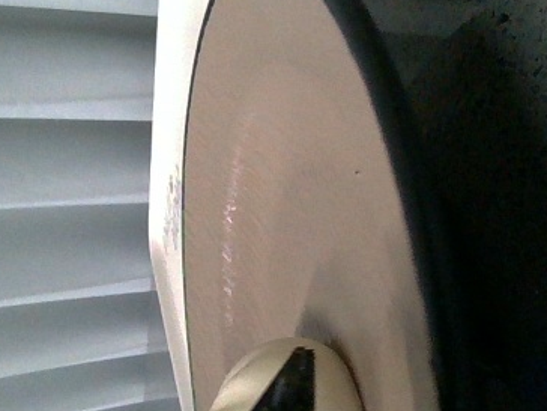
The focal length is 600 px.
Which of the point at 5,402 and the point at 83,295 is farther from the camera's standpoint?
the point at 5,402

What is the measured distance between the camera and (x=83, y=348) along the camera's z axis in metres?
0.853

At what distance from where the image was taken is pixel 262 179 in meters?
0.208

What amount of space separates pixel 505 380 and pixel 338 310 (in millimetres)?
48

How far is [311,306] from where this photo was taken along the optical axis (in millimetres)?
189

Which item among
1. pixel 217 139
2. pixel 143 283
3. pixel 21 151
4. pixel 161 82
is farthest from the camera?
pixel 143 283

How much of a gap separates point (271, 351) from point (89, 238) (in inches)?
25.64

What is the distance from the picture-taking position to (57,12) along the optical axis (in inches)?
22.37

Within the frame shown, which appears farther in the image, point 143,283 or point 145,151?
point 143,283

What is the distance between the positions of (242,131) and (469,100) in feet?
0.277

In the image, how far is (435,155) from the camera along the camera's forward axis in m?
0.168

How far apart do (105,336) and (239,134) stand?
0.714 metres

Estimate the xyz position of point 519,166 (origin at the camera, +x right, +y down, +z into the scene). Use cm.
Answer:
(5.7, -0.9, 13.5)

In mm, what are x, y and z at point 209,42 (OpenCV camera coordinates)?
(-21, -54, 205)

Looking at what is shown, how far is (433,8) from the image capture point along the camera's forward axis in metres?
0.165

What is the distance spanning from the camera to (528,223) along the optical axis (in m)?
0.134

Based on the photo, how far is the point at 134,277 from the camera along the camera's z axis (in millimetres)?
781

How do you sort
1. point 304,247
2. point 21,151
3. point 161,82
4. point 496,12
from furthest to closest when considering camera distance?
point 21,151
point 161,82
point 304,247
point 496,12

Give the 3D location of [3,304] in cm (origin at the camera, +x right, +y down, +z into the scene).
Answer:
(-32.3, 12.0, 73.6)

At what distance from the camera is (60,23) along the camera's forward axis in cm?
57.4

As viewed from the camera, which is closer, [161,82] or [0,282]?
[161,82]

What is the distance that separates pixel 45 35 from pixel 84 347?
17.99 inches

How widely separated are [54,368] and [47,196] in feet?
1.026
